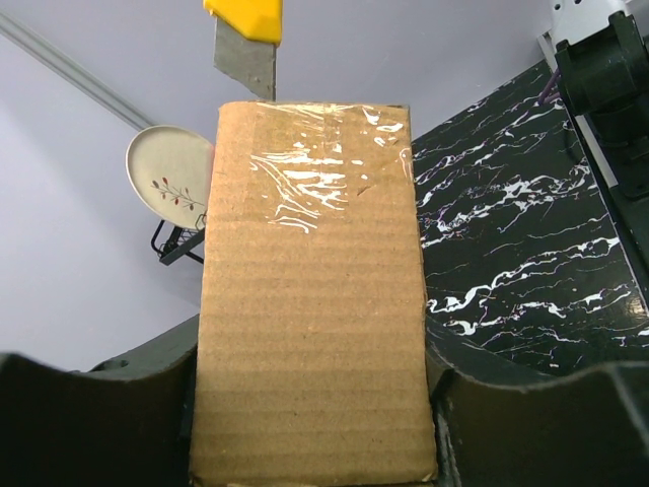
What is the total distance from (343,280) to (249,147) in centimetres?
4.0

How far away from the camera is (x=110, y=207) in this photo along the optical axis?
2.534 ft

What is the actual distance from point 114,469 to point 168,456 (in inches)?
0.76

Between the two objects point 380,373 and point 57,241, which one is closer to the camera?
point 380,373

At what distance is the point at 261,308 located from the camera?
85 millimetres

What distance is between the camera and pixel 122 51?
78.0 centimetres

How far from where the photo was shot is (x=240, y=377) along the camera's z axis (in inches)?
3.14

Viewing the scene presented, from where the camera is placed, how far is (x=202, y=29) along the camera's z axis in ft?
2.40

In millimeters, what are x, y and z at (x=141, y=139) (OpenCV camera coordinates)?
(-312, -182, 663)

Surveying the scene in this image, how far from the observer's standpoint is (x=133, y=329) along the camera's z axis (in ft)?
2.37

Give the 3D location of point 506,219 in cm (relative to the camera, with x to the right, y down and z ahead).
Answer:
(24.7, -3.8, 53.9)

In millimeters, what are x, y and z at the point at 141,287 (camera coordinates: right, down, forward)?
(-358, 78, 763)

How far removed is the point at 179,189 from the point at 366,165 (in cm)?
64.6

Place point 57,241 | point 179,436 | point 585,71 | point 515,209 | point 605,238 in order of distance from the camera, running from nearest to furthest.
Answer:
1. point 179,436
2. point 585,71
3. point 605,238
4. point 515,209
5. point 57,241

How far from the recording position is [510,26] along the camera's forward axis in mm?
675

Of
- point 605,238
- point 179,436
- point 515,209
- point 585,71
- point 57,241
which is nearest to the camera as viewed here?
point 179,436

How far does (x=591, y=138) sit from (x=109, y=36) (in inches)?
33.46

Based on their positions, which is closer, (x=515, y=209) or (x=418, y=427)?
(x=418, y=427)

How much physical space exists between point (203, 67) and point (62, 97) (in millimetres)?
288

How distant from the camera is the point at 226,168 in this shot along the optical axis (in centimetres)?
9.5

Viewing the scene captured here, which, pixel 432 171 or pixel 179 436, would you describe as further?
pixel 432 171

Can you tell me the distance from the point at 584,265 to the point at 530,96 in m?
0.33

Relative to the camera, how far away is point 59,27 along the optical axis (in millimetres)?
758
